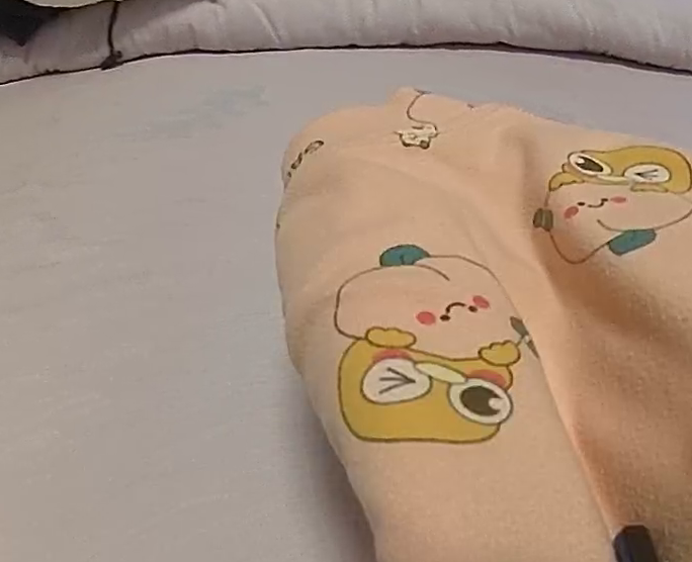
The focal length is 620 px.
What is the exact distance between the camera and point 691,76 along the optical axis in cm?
56.0

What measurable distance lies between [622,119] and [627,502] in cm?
44.4

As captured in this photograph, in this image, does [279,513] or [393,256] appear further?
[279,513]

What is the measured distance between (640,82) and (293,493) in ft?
1.657

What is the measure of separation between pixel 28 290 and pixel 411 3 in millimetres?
403

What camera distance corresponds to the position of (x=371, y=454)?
9.8 cm

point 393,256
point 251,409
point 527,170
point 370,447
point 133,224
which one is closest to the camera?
point 370,447

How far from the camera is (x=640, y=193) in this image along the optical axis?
0.128 meters

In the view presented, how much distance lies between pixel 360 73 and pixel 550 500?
1.585 ft

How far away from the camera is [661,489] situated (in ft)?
0.315

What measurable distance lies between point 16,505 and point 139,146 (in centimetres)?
28.9

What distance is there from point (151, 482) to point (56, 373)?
0.291 ft

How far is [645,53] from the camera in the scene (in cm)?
54.4

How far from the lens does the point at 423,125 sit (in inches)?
6.70

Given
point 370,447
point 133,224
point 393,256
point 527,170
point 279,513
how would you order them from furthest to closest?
point 133,224
point 279,513
point 527,170
point 393,256
point 370,447

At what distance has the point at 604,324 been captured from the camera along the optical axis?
114 mm

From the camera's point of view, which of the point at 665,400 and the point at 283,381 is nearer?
the point at 665,400

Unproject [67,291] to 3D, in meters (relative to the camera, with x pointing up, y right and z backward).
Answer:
(0.000, -0.160, -0.328)

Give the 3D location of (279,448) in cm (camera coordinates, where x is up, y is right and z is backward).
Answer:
(-6.5, -2.8, -24.4)

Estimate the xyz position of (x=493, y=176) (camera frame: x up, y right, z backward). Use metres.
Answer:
(0.027, 0.036, -0.153)

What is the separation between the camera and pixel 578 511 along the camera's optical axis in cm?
8.9

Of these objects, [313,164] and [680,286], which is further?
[313,164]

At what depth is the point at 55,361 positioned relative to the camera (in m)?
0.289
